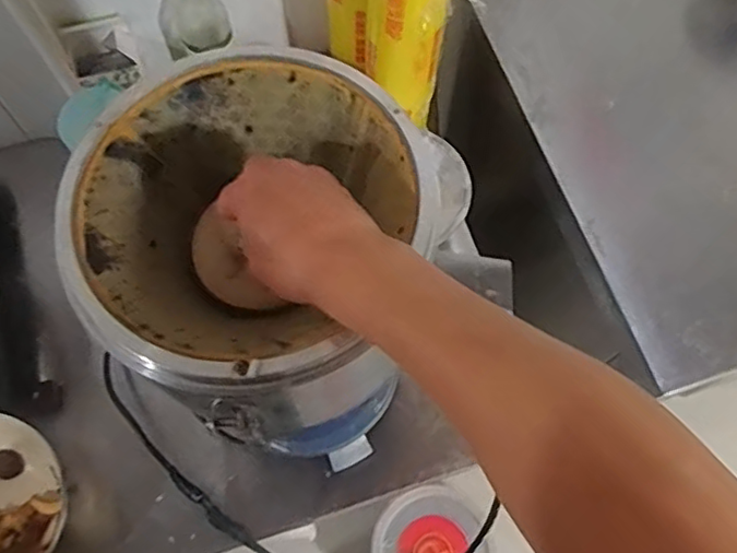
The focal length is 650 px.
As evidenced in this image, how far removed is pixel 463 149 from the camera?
119.0 centimetres

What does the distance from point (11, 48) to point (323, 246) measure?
0.667m

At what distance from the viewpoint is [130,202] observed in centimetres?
43.2

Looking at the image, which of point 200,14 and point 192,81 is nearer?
point 192,81

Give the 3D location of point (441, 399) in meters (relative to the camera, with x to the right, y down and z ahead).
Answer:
(0.033, 0.056, 0.297)

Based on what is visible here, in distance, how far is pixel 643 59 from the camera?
3.101ft

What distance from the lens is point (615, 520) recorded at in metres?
0.235

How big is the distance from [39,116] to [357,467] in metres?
0.659

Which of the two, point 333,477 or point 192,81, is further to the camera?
point 333,477

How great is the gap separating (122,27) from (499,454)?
72.8cm

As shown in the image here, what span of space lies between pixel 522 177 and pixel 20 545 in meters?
0.941

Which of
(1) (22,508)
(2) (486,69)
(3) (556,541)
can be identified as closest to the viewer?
(3) (556,541)

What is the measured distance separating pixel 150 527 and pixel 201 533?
0.191 feet

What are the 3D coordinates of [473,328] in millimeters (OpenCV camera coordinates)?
(49, 24, 303)

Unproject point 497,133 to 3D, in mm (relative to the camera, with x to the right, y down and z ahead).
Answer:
(229, -253, 1155)

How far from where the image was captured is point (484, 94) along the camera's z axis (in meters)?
1.108

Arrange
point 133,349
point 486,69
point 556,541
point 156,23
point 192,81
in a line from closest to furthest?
1. point 556,541
2. point 133,349
3. point 192,81
4. point 156,23
5. point 486,69

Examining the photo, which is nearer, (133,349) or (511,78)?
(133,349)

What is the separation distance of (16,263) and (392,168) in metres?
0.598

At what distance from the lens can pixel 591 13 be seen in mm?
945

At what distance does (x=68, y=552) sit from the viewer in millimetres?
724

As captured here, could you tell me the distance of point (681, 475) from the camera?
0.231 meters

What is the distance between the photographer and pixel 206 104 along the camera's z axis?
45.7 centimetres
